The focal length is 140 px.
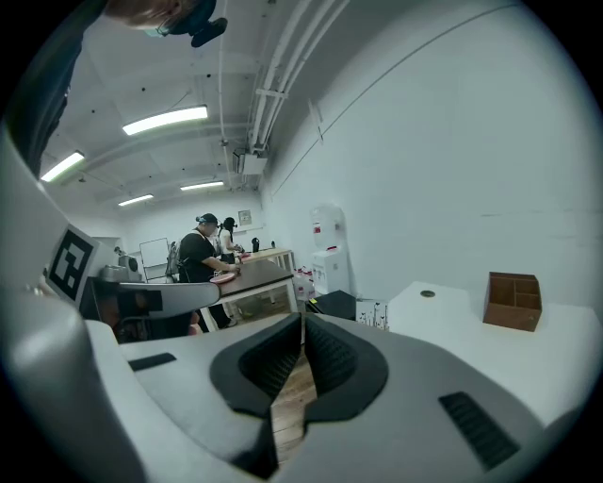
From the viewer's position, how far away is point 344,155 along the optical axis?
1.17 meters

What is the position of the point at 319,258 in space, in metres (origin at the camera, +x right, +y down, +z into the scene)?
(0.172, 0.157, 1.375)

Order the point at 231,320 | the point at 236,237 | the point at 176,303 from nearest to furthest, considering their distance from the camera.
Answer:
1. the point at 176,303
2. the point at 231,320
3. the point at 236,237

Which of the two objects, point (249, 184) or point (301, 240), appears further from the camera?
point (249, 184)

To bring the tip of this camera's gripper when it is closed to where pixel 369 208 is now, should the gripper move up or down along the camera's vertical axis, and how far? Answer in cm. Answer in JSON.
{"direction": "up", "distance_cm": 32.9}

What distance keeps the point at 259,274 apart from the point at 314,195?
1179 mm

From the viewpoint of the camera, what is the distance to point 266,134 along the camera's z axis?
191.5cm

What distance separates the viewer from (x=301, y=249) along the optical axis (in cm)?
249.8

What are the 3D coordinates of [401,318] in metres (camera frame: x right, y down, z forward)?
(0.357, 0.270, 0.414)

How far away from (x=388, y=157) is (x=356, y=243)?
77.3 cm

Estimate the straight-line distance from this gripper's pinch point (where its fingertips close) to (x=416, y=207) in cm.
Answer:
98.5

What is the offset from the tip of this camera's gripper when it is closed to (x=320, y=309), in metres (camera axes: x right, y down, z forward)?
(0.150, 0.462, 0.924)

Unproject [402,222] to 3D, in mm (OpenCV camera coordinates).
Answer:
(678, -140, 838)

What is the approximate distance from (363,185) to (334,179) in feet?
1.25

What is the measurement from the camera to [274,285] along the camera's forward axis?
1138 millimetres

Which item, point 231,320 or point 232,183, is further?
point 232,183

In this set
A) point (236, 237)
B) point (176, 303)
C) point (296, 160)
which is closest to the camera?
point (176, 303)

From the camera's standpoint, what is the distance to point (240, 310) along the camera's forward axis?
1.88 metres

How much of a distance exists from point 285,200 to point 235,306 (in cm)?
215.7

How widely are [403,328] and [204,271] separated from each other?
166.9 cm

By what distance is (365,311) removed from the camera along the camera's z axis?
1.183ft

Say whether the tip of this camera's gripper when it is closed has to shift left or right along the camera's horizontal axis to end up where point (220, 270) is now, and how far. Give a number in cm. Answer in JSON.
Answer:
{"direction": "left", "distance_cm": 88.9}

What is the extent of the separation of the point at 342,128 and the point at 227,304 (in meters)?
2.60

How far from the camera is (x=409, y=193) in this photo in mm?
751

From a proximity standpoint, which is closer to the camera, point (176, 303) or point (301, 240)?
point (176, 303)

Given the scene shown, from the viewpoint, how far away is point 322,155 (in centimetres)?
144.7

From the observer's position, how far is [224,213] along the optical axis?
458.4 centimetres
